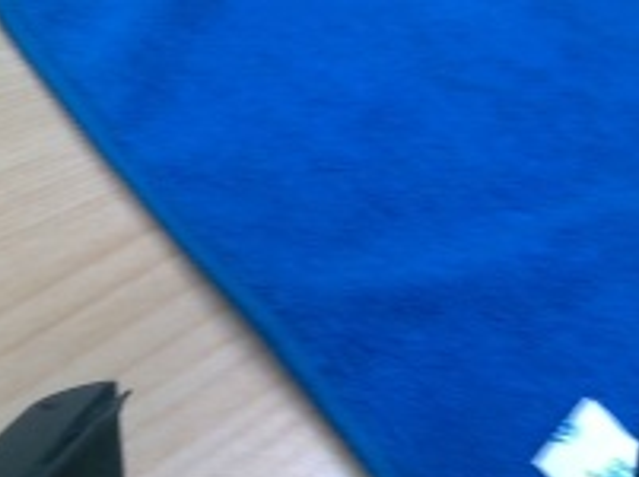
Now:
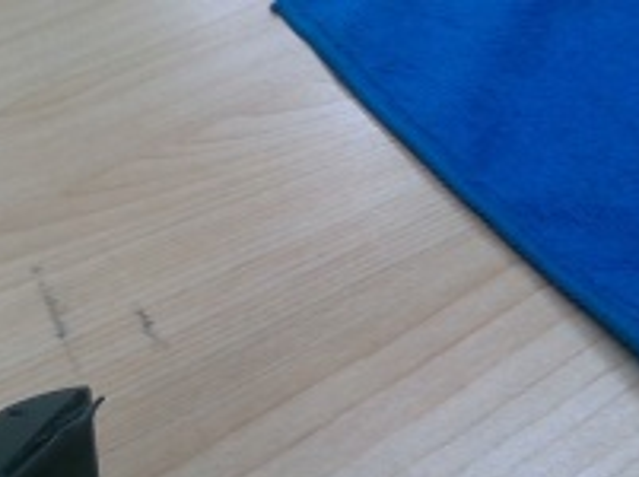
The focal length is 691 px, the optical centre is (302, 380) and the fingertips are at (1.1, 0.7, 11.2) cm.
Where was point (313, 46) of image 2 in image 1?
out of view
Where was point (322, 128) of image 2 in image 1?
out of view
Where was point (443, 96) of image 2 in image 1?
[104, 49]
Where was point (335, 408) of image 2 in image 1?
out of view
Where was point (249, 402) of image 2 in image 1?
out of view
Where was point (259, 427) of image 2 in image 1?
out of view
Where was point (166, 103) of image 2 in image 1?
out of view
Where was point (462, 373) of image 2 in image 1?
[68, 350]
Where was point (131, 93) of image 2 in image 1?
out of view
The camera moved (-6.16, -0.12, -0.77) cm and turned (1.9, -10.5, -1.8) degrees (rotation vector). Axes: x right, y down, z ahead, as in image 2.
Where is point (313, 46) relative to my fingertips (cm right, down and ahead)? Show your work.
Match in image 1: out of view, so can't triangulate
Depth by eye ≈ 24.5 cm
Right of the camera = (x - centre x) × depth / focal length = (313 - 302) × 24.5 / 691 = 0.4 cm
Down from the camera = (y - centre y) × depth / focal length = (46 - 380) × 24.5 / 691 = -11.8 cm
Offset = (right, down, depth) - fingertips = (0.4, -11.8, 24.5) - (1.1, 0.7, 11.2) = (-0.7, -12.5, 13.3) cm
Between the fingers? no
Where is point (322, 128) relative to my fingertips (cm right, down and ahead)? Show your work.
Match in image 1: out of view, so can't triangulate
Depth by eye ≈ 22.0 cm
Right of the camera = (x - centre x) × depth / focal length = (322 - 302) × 22.0 / 691 = 0.6 cm
Down from the camera = (y - centre y) × depth / focal length = (128 - 380) × 22.0 / 691 = -8.0 cm
Offset = (right, down, depth) - fingertips = (0.6, -8.0, 22.0) - (1.1, 0.7, 11.2) = (-0.5, -8.7, 10.8) cm
Between the fingers? no
